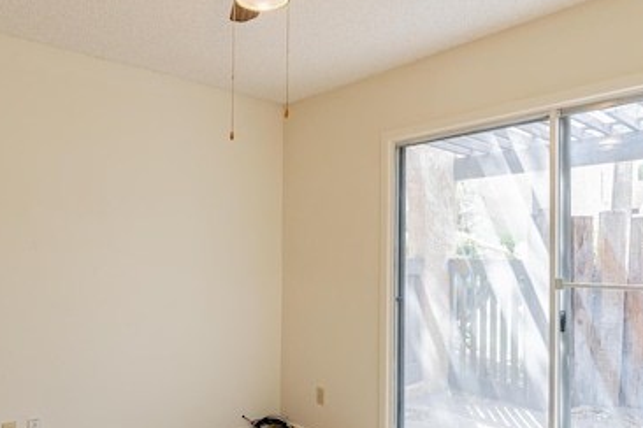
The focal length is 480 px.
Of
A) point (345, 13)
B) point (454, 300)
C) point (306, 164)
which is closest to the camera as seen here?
point (345, 13)

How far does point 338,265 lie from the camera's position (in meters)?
3.41

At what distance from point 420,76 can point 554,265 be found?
1320 mm

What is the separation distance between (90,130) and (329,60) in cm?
150

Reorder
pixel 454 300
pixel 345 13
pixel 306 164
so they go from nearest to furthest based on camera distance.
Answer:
1. pixel 345 13
2. pixel 454 300
3. pixel 306 164

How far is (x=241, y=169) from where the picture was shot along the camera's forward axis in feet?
11.8

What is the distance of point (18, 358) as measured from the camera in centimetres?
239

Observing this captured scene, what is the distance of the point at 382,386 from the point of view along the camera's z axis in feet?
10.1

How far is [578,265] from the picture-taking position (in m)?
2.53

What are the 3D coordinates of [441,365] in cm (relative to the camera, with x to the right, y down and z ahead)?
(70, 92, 300)

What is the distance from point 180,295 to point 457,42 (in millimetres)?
2258

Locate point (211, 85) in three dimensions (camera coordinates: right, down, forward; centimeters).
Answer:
(-79, -90, 339)

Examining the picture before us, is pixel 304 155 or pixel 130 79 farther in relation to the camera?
pixel 304 155

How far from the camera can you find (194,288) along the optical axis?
323cm

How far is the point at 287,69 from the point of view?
315cm

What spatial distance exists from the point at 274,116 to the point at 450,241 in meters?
1.68

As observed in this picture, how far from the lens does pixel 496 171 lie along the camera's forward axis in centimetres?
286

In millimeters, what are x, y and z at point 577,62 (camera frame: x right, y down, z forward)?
(1157, -693, 2527)

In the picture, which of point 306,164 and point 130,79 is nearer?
point 130,79

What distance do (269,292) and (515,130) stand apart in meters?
1.98

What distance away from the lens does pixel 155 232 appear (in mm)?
3049

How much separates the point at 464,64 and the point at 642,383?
1.79 metres

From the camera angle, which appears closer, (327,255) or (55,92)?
(55,92)
